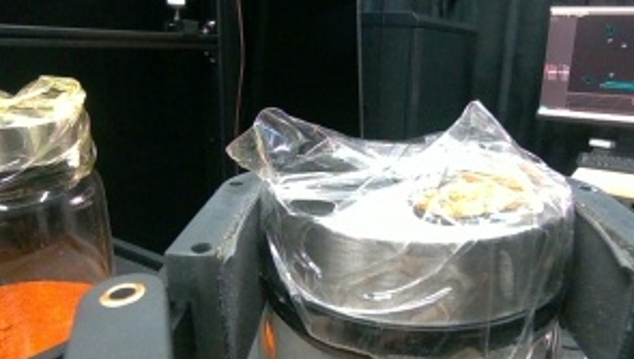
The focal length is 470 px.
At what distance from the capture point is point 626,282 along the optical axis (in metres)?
0.07

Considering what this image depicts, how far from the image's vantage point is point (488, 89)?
2021 millimetres

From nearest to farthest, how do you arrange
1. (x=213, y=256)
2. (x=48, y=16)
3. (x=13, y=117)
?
1. (x=213, y=256)
2. (x=13, y=117)
3. (x=48, y=16)

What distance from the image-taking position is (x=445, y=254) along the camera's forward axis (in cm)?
6.6

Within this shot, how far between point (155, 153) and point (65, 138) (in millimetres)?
1165

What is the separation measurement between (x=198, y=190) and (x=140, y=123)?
10.64 inches

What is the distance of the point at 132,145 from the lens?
1215 millimetres

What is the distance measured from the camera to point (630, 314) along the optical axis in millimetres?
66

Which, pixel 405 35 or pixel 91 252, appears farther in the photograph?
pixel 405 35

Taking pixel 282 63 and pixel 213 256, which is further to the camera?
pixel 282 63

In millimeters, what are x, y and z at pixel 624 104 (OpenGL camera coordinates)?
(1078, 264, -1529)

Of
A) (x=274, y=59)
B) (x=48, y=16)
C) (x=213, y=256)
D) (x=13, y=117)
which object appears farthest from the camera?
(x=274, y=59)

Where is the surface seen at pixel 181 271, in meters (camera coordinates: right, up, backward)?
(-0.020, -0.014, -0.072)

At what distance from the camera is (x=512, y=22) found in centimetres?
191.8

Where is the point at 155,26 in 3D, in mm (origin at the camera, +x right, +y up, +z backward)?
(-397, 381, -1201)

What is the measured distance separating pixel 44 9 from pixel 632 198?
57.08 inches

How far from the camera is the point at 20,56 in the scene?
0.98 metres

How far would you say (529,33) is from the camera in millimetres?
1883

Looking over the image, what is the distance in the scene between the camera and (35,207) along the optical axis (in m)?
0.15

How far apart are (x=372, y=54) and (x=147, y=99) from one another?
77.8 cm

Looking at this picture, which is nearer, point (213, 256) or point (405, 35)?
point (213, 256)

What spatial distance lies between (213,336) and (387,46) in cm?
161.9

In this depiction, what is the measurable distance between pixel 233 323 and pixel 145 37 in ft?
3.88
